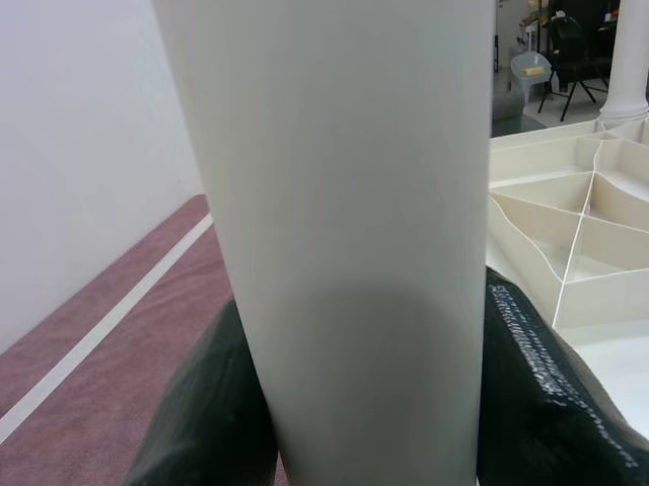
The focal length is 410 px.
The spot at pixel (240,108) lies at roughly 0.057 meters from the camera.
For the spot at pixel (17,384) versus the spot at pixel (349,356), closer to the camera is the spot at pixel (349,356).
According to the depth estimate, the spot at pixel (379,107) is 0.055 meters from the camera.
